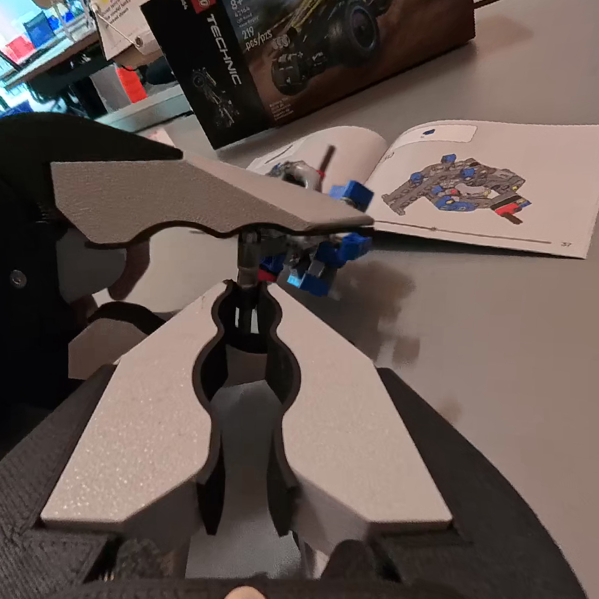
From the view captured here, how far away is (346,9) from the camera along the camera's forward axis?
376 mm

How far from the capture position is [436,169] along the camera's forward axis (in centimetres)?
26.9

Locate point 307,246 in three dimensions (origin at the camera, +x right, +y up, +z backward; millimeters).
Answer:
(2, 21, -177)

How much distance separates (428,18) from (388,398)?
40.4 cm

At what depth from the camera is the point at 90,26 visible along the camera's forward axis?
1892 millimetres

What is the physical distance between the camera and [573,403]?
0.16 meters

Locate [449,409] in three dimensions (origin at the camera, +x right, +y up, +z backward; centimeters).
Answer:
(5.8, -4.5, -17.4)

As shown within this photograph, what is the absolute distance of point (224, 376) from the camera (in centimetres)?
10.7

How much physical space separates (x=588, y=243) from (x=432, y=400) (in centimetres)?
10.5

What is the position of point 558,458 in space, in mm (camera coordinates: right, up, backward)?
(86, -55, -151)

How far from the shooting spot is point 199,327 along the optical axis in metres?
0.10

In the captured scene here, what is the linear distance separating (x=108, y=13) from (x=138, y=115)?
0.20 m

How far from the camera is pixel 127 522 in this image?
5.8 cm

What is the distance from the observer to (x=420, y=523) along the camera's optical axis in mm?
65

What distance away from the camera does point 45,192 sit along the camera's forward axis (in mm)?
123
